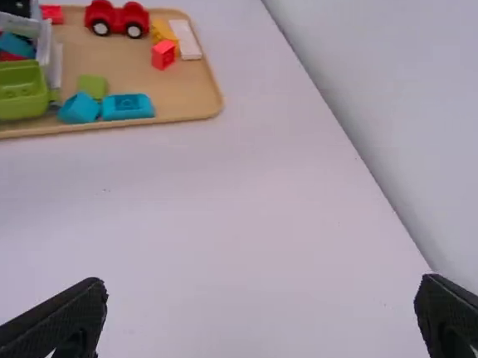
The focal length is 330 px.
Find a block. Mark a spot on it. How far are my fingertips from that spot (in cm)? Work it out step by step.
Where the fingertips would meet: pixel (263, 294), depth ≈ 9.5 cm
Block: pixel (163, 53), depth ≈ 47.5 cm
Ahead = object depth - fingertip depth = 47.5 - 9.5 = 38.0 cm
Right of the fingertips ≈ -14.4 cm
Down from the fingertips ≈ -21.4 cm
Total distance = sqrt(ahead^2 + right^2 + down^2) = sqrt(38.0^2 + (-14.4)^2 + (-21.4)^2) = 45.9 cm
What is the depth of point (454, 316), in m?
0.08
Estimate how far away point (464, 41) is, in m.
0.35
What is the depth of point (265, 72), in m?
0.56
